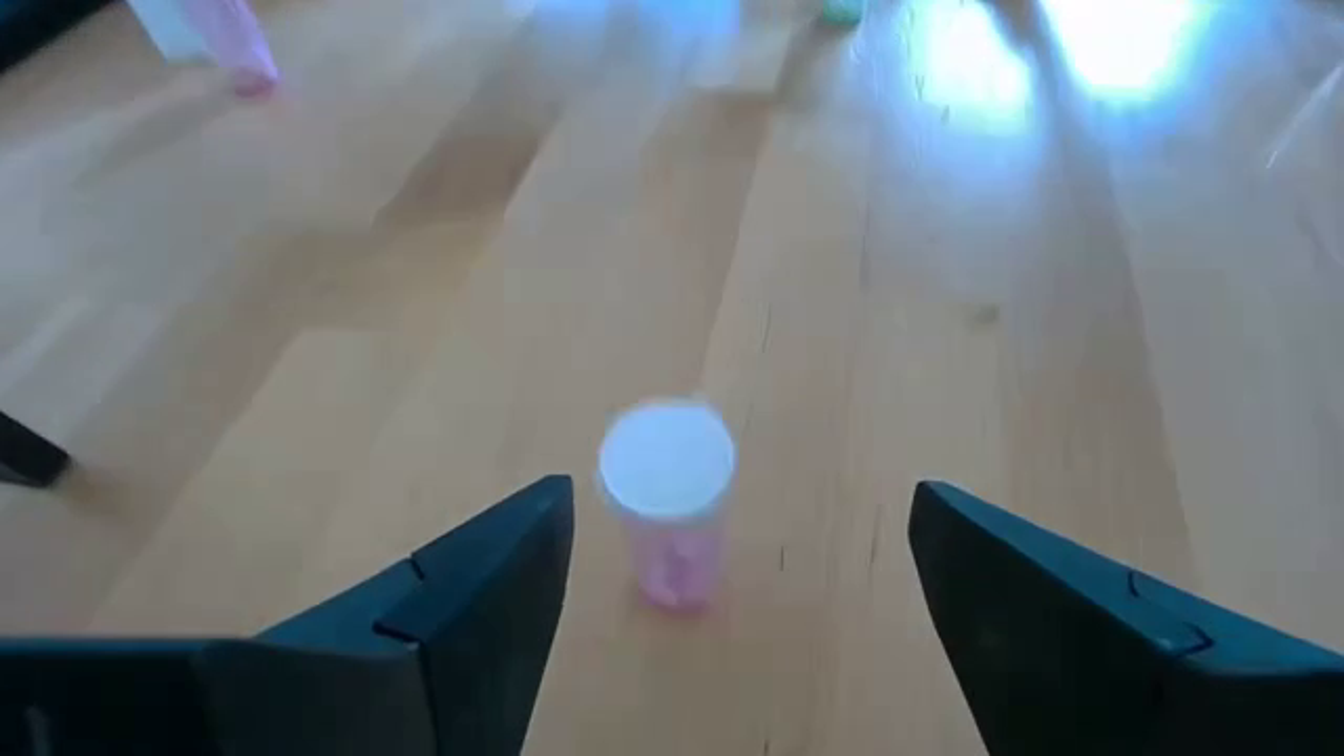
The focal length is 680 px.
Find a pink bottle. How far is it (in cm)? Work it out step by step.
Position in the image: (668, 452)
Edges: (605, 495), (722, 508)
Size in pixels = sqrt((722 - 605)^2 + (508 - 495)^2) = 118 px
Real size: about 2.2 cm
Depth = focal length * real size / size in pixels = 680 * 2.2 / 118 = 12.7 cm
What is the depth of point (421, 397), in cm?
21.8
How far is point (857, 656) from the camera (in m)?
0.169
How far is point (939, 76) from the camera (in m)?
0.324
